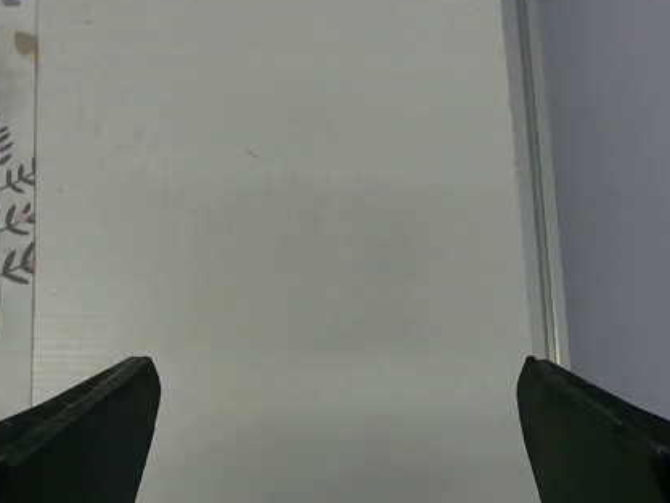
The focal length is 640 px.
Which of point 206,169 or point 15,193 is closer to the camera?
point 15,193

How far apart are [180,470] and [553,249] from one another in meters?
0.285

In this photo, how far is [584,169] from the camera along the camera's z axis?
44.8cm

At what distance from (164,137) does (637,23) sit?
0.312 meters

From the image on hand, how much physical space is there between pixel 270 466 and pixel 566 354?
216 millimetres

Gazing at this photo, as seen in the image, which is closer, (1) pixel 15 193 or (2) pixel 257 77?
(1) pixel 15 193

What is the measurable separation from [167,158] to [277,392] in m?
0.147

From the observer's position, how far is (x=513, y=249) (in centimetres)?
41.4

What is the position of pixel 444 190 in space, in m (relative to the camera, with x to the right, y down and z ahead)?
(0.070, -0.039, 0.410)

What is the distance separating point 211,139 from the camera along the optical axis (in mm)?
375

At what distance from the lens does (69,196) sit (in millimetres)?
345

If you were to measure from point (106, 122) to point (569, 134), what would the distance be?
0.317 meters

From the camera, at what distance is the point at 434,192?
0.408m

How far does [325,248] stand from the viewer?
0.379m

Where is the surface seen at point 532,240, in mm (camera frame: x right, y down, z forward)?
(136, -8, 436)

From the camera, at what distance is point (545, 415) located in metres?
0.126

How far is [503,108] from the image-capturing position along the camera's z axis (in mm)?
437

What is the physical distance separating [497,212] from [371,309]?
0.363 feet

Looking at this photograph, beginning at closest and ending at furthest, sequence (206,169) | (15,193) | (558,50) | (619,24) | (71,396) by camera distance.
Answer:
1. (71,396)
2. (15,193)
3. (206,169)
4. (619,24)
5. (558,50)

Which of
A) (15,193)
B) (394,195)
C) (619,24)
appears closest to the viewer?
(15,193)

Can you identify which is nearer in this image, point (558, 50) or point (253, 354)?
point (253, 354)

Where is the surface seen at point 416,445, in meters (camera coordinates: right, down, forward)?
(0.048, 0.114, 0.367)

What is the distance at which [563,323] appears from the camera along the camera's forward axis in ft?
1.415
